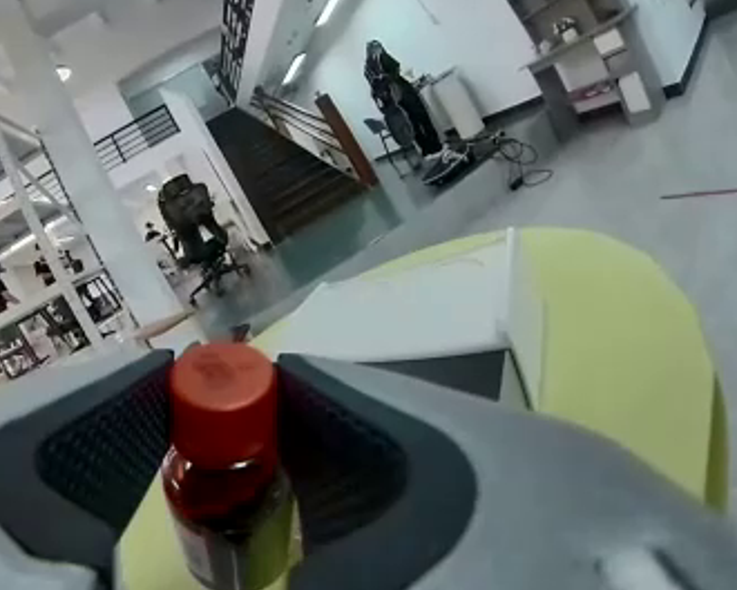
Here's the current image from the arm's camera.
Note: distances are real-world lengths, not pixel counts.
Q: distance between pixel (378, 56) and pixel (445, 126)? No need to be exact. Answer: about 1.1 m
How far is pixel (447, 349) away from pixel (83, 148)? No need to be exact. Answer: about 2.1 m
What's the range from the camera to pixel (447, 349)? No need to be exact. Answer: about 0.3 m
